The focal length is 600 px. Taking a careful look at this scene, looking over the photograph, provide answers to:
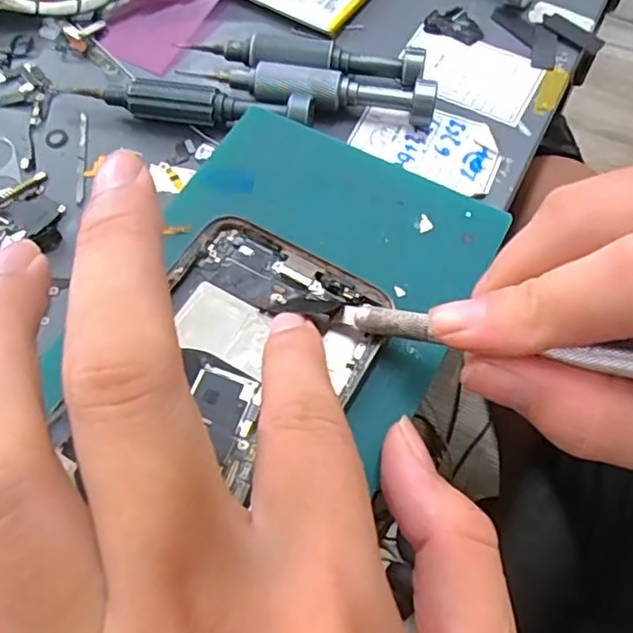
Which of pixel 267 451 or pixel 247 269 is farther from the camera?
pixel 247 269

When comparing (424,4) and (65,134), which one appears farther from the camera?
(424,4)

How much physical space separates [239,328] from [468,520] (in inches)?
3.42

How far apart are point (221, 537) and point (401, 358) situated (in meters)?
0.093

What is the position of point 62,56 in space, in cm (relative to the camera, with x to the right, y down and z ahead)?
(-11.3, -11.6, 26.9)

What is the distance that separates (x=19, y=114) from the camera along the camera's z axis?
0.824 ft

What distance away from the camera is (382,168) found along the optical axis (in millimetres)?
218

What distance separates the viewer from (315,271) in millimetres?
192

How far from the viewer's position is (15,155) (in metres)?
0.242

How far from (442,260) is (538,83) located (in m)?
0.113

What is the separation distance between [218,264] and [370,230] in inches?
2.10

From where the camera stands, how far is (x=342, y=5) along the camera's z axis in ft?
0.898

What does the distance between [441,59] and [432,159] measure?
0.058m

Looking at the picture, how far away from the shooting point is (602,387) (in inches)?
5.84

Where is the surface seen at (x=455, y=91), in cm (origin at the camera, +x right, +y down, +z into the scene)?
(6.0, -9.7, 25.9)

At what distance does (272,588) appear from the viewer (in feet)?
0.346

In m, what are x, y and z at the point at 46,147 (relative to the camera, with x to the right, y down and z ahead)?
(-0.110, -0.069, 0.245)

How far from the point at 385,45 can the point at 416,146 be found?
0.062 m

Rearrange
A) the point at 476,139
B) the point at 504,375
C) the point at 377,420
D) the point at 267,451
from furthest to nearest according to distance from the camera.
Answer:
the point at 476,139
the point at 377,420
the point at 504,375
the point at 267,451

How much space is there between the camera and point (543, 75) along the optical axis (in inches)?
10.26

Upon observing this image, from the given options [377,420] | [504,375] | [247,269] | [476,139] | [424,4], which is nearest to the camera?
[504,375]

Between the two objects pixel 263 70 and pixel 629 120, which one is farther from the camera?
pixel 629 120

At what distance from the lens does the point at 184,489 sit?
0.103m
